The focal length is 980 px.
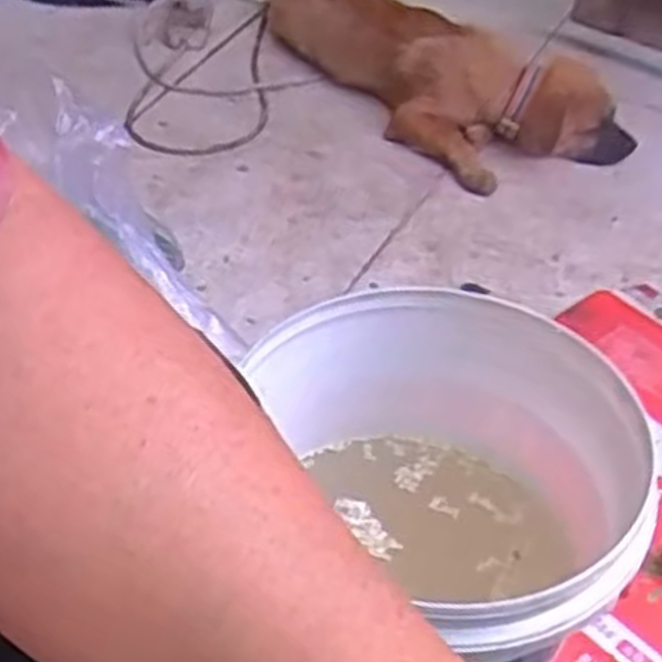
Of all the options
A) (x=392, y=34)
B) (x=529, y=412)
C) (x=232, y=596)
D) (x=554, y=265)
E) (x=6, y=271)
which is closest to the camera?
(x=232, y=596)

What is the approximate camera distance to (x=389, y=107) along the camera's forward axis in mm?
1372

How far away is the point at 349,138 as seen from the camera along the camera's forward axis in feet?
4.585

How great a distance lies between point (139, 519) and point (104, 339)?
0.045 m

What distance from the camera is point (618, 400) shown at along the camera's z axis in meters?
0.648

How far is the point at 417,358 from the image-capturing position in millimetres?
725

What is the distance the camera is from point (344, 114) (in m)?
1.417

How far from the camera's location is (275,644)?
0.196 m

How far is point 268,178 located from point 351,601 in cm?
112.0

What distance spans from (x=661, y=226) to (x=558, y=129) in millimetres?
178

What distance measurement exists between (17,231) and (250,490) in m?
0.087

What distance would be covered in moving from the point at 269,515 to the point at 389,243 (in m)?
0.987

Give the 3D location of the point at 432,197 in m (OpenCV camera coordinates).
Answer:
(0.117, -0.156, 1.252)

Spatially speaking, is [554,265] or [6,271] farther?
[554,265]

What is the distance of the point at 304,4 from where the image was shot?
154.7 cm

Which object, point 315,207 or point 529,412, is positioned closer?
point 529,412

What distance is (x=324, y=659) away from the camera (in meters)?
0.194

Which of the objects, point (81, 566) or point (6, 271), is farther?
point (6, 271)

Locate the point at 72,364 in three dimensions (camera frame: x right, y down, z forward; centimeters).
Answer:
(-5.9, 0.7, 22.0)

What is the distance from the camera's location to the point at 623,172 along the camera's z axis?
1.325 m

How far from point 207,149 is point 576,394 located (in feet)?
2.665

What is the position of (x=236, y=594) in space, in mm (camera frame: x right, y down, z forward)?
(-20, 56, 201)

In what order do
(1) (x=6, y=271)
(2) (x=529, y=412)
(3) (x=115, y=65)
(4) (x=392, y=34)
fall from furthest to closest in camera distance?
(3) (x=115, y=65)
(4) (x=392, y=34)
(2) (x=529, y=412)
(1) (x=6, y=271)
